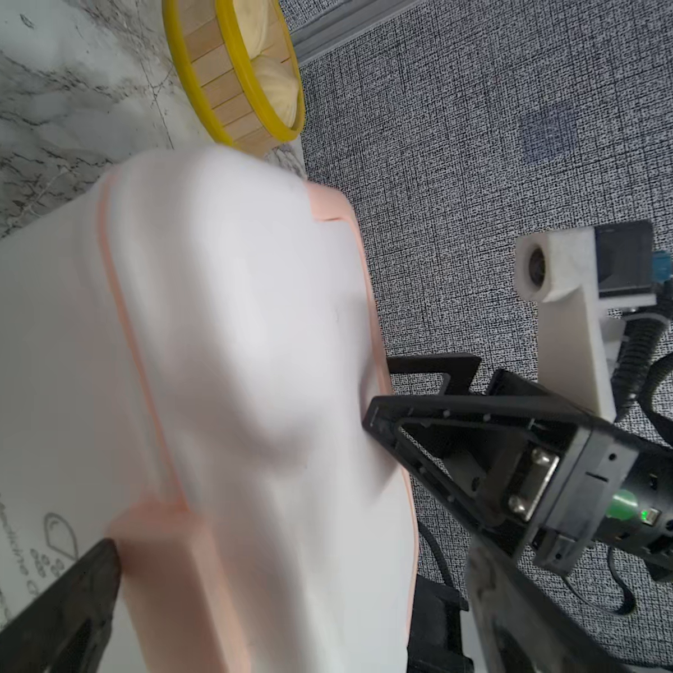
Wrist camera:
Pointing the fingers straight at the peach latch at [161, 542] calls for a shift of 3 centimeters left and 1 centimeter up.
